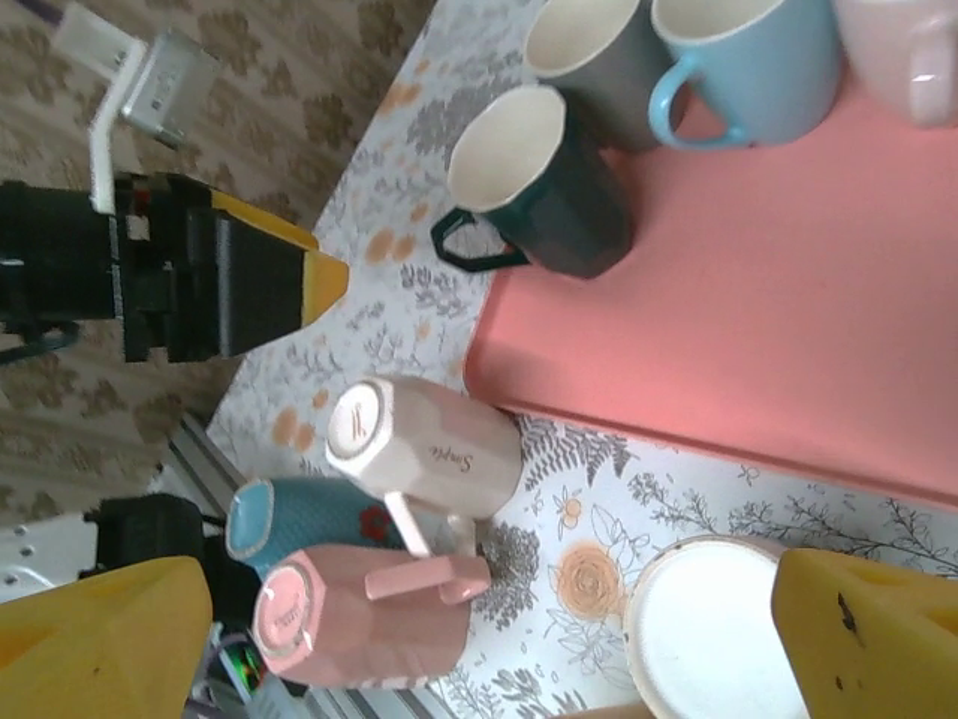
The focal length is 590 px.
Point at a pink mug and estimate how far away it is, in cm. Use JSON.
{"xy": [348, 617], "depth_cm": 30.6}
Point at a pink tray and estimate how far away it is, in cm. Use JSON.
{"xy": [773, 328], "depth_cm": 31.5}
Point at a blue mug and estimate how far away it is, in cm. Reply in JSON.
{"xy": [759, 59], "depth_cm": 28.5}
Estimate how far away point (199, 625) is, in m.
0.091
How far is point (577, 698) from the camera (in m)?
0.311
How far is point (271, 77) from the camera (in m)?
0.680
